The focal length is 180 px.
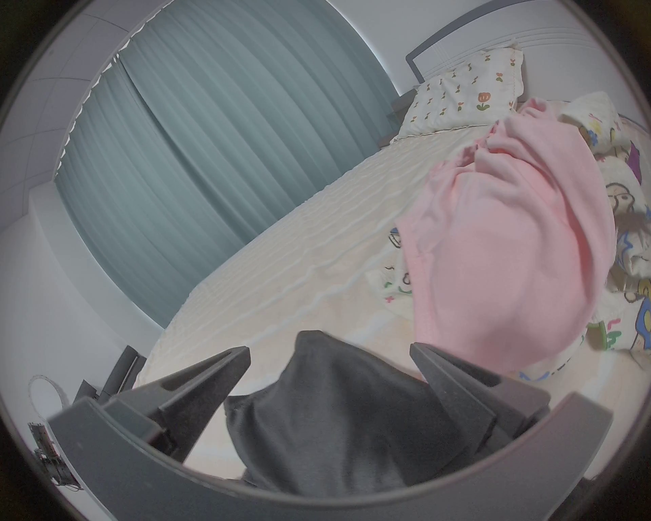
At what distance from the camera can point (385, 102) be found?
1.02m

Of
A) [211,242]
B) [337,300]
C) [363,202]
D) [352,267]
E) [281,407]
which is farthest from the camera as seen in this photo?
[211,242]

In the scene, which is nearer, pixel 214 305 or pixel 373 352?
pixel 373 352

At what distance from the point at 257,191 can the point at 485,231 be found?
1341 millimetres

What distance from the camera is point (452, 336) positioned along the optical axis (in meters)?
0.08

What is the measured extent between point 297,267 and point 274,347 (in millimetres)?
169

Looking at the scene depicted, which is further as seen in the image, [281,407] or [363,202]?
[363,202]

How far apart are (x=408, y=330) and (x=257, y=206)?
1.33m

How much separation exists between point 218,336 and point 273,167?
1152 mm

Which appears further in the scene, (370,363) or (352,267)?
(352,267)

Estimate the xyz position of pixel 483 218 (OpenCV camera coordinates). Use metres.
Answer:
(0.096, -0.026, 0.083)

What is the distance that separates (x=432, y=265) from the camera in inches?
4.35

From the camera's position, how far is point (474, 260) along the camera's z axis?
3.25 inches

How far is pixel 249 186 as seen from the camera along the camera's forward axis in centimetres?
115.8

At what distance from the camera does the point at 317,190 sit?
124.6 centimetres

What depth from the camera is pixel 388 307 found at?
14.8 cm

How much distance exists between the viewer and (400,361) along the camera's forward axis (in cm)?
11.4

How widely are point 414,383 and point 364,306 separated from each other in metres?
0.09

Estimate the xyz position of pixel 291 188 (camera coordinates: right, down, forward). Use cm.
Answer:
(-24.6, -52.6, 120.9)

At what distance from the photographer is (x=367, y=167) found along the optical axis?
72.7 cm

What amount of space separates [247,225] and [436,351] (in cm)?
141.7

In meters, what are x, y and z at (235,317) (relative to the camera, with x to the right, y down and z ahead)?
(-0.188, 0.119, 0.337)

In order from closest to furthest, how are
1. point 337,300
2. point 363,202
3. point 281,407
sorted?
point 281,407 < point 337,300 < point 363,202
